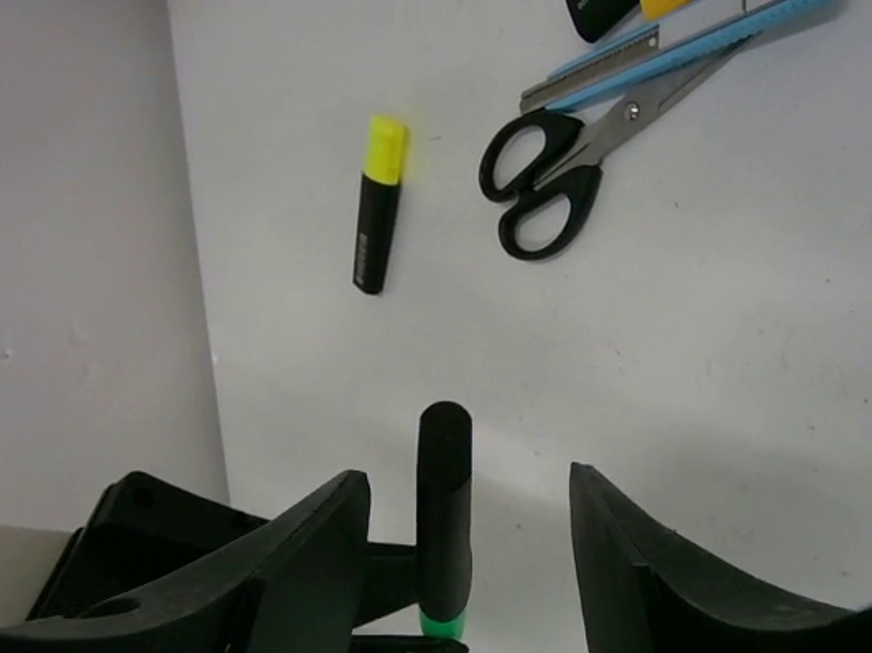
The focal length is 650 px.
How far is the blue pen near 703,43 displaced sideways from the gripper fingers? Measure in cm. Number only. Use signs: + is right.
7.7

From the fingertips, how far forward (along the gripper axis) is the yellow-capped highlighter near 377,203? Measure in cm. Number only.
24.6

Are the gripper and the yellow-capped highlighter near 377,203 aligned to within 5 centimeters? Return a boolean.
False

